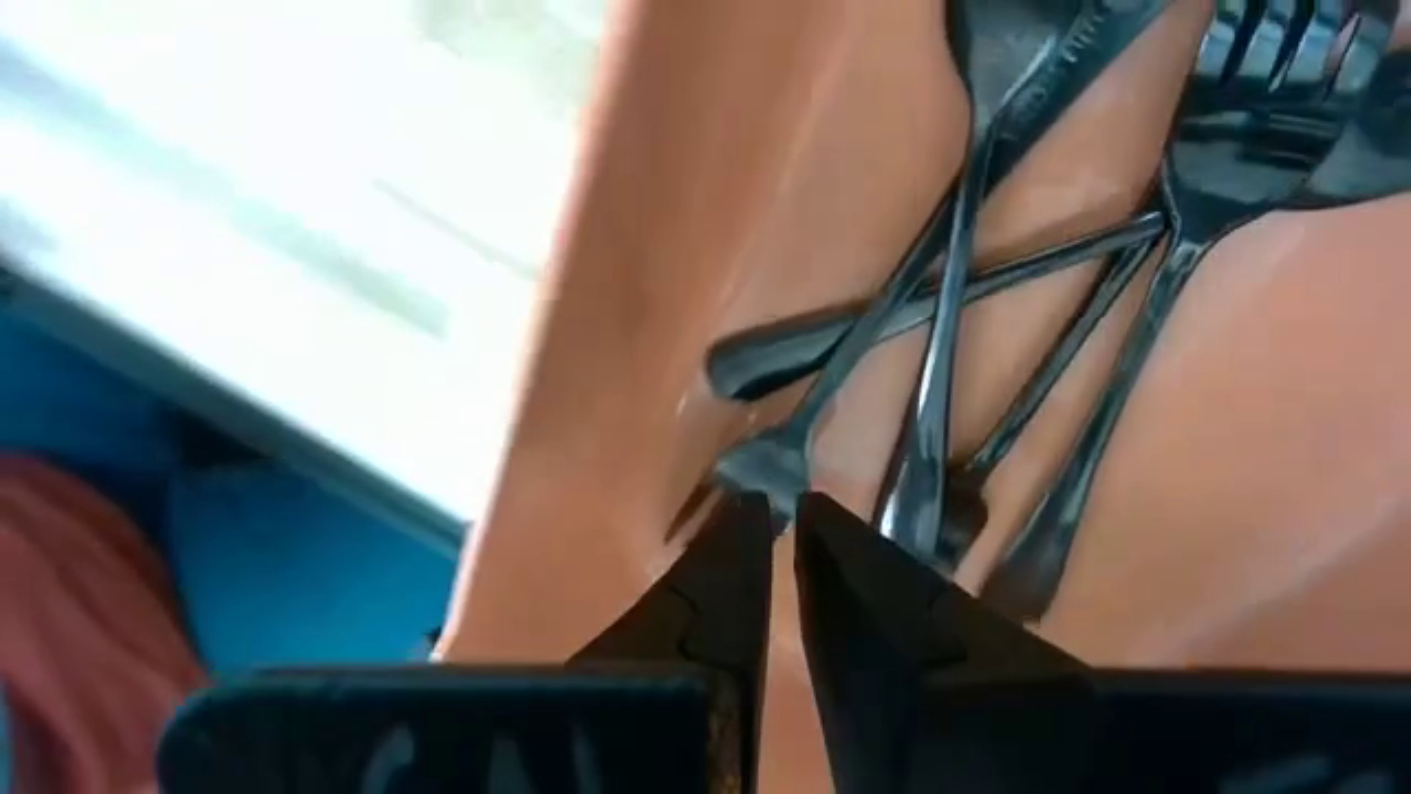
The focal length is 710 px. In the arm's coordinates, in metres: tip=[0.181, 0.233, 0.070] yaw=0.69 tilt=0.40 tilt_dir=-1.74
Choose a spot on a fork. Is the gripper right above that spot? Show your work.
Fork: at (1251, 142)
Where the gripper would land: (845, 334)
Error right in the image ≈ 0.062 m
Error up in the image ≈ 0.046 m
Image right, in the arm's axes = (cos(yaw), sin(yaw)) = (cos(0.69), sin(0.69)) = (0.771, 0.637)
Image up, in the arm's axes = (-sin(yaw), cos(yaw)) = (-0.637, 0.771)
Move = error right · image right + error up · image up = 0.062 · (0.771, 0.637) + 0.046 · (-0.637, 0.771) = (0.019, 0.075) m
New position = tip + move = (0.181, 0.233) + (0.019, 0.075) = (0.200, 0.308) m
Distance to move = √(0.019² + 0.075²) = 0.077 m
Lined up (within 0.02 m)? 0.077 ≥ 0.02, so no
